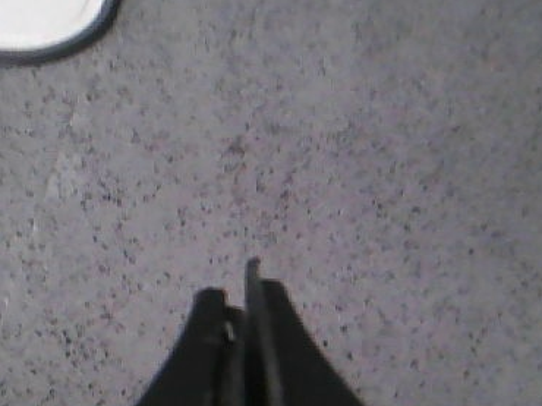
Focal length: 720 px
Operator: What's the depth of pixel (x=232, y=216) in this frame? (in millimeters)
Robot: 318
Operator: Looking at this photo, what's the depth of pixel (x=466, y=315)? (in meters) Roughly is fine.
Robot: 0.29
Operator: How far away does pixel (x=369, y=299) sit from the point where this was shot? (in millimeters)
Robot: 295
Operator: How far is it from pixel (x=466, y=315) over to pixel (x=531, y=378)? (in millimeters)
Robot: 31
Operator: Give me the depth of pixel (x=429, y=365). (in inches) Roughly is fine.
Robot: 11
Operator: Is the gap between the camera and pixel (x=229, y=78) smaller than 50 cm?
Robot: Yep
